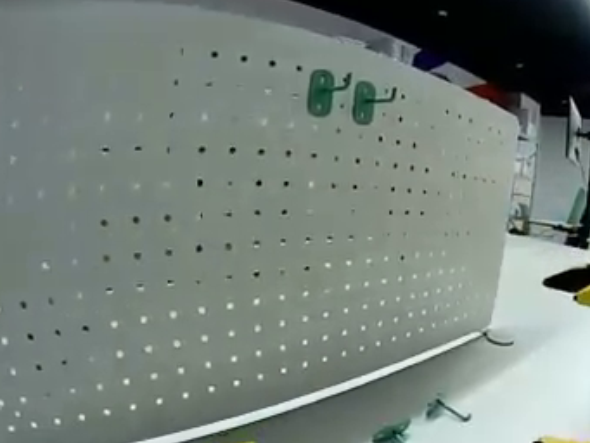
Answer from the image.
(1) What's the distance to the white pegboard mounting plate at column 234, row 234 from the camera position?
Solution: roughly 305 millimeters
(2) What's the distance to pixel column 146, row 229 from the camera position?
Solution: roughly 268 millimeters
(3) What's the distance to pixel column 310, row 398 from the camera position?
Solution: roughly 373 millimeters
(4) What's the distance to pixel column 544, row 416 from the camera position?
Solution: roughly 296 millimeters
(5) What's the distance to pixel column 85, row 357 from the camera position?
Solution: roughly 249 millimeters
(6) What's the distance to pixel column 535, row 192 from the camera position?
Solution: roughly 4487 millimeters
